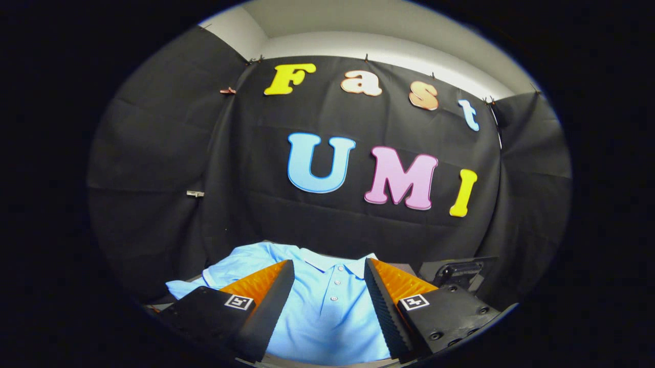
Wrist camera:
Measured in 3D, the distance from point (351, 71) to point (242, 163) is 89 cm.
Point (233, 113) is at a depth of 80 cm.
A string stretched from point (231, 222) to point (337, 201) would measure 63 cm.
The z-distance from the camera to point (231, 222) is 84 cm.
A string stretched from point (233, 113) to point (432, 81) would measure 132 cm.
